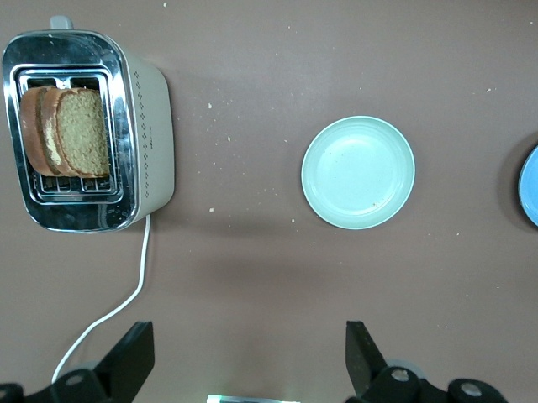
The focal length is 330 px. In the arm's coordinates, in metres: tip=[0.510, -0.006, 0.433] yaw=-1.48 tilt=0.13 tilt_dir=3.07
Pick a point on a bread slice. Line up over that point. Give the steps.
Bread slice: at (71, 112)
Going straight down, the gripper lands at: (270, 188)
Gap right in the image ≈ -0.220 m
Gap up in the image ≈ 0.125 m
Image right, in the arm's axes = (cos(yaw), sin(yaw)) = (cos(-1.48), sin(-1.48)) = (0.091, -0.996)
Image up, in the arm's axes = (-sin(yaw), cos(yaw)) = (0.996, 0.091)
Move = gap right · image right + gap up · image up = -0.220 · (0.091, -0.996) + 0.125 · (0.996, 0.091) = (0.104, 0.230) m
Goal = tip + move = (0.510, -0.006) + (0.104, 0.230) = (0.614, 0.224) m
Length of the move = √(0.104² + 0.230²) = 0.252 m
Already lined up (within 0.02 m)? 0.252 ≥ 0.02, so no
